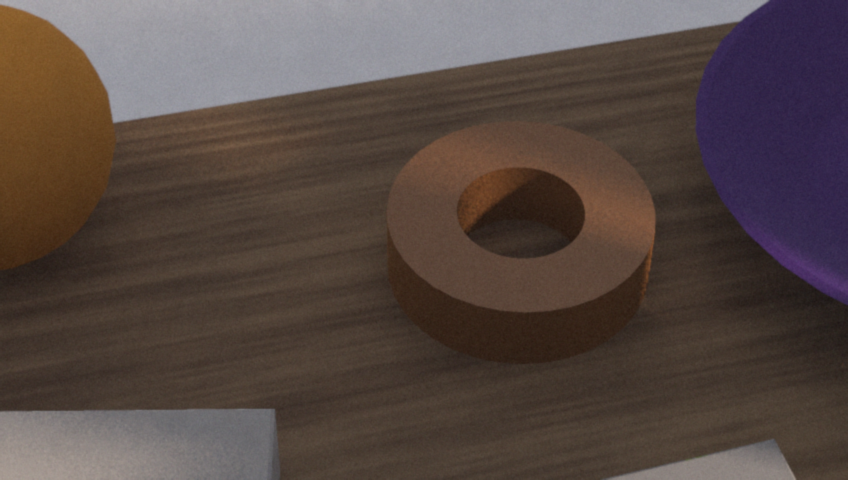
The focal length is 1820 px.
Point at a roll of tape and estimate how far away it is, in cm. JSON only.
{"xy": [519, 292], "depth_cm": 43.3}
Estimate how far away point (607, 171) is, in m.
0.462
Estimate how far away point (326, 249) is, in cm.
46.9
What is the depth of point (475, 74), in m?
0.517
